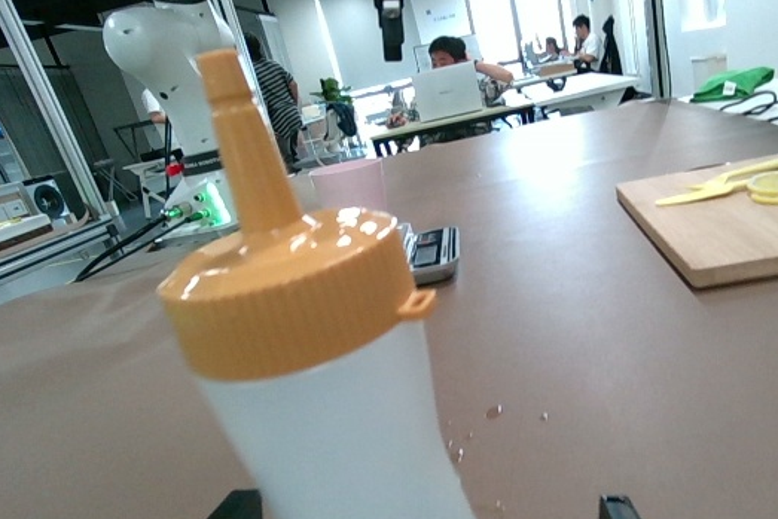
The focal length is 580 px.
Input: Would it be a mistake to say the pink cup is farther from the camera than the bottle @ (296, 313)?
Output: No.
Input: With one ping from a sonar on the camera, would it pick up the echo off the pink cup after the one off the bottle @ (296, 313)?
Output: Yes.
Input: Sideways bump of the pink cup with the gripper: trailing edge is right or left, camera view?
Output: Right.
